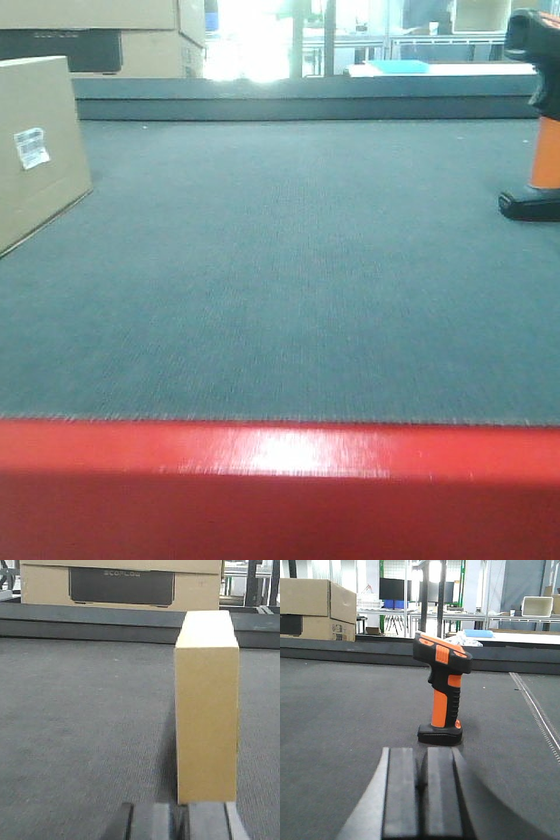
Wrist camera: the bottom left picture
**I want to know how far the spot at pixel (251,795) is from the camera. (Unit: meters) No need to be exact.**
0.43

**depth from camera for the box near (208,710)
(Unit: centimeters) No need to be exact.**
38

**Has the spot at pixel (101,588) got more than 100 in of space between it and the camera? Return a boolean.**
False

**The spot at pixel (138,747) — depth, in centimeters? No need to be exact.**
54

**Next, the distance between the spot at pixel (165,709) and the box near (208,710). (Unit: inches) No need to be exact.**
11

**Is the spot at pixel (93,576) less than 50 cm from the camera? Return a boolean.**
False

